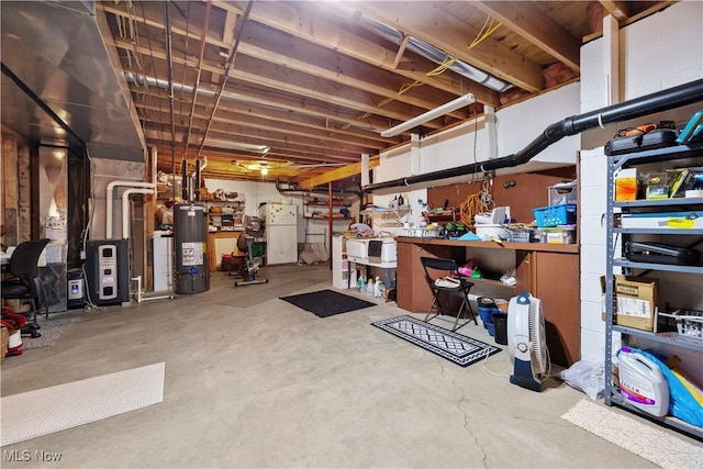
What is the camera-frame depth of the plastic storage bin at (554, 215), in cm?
241.2
